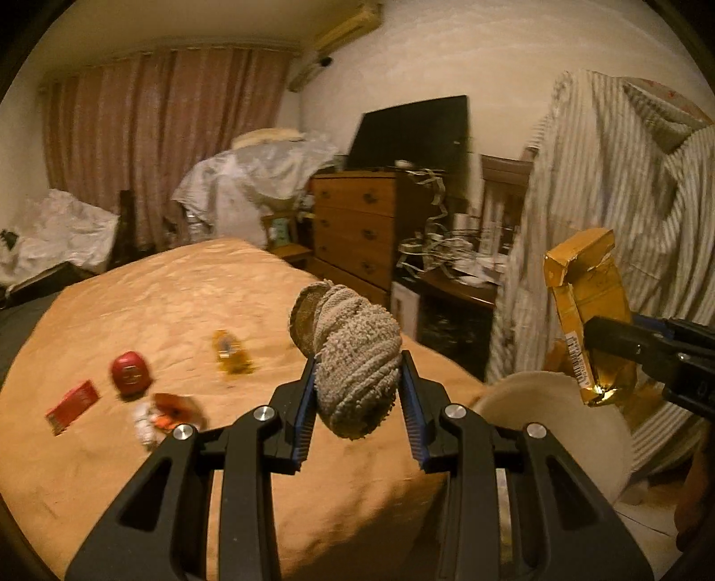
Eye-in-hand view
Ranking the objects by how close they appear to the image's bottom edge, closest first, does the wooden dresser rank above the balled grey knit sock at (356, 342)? no
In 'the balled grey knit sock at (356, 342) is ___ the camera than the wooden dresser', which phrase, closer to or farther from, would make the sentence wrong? farther from
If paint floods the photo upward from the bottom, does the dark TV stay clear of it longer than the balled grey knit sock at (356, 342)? yes
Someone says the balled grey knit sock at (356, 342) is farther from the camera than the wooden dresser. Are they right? no
